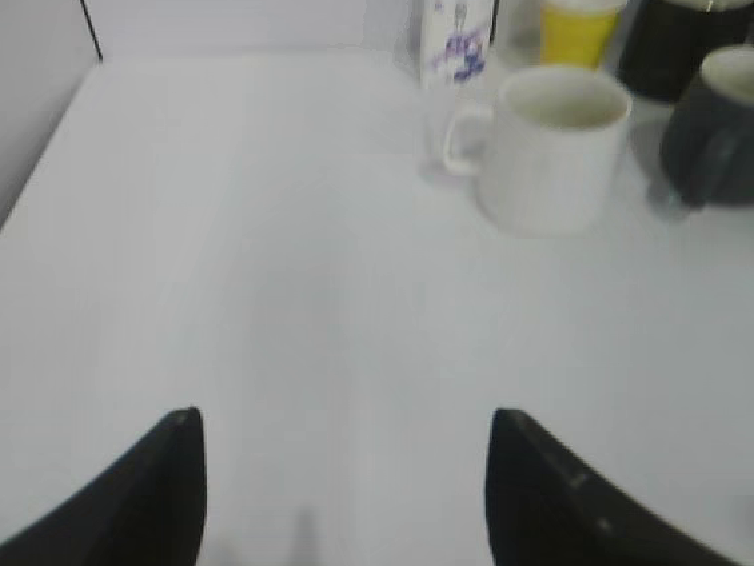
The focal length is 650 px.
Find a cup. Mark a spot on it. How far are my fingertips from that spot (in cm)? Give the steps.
Where the fingertips would meet: pixel (339, 453), depth ≈ 12.0 cm
Cup: pixel (545, 170), depth ≈ 41.4 cm
Forward = object depth - fingertip depth = 41.4 - 12.0 = 29.4 cm
Right of the fingertips ≈ 13.5 cm
Down from the fingertips ≈ -10.1 cm
Straight-line distance = √(forward² + right² + down²) = √(29.4² + 13.5² + (-10.1)²) = 33.9 cm
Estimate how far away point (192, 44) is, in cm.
65.8
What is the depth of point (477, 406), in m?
0.36
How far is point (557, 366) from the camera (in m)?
0.38
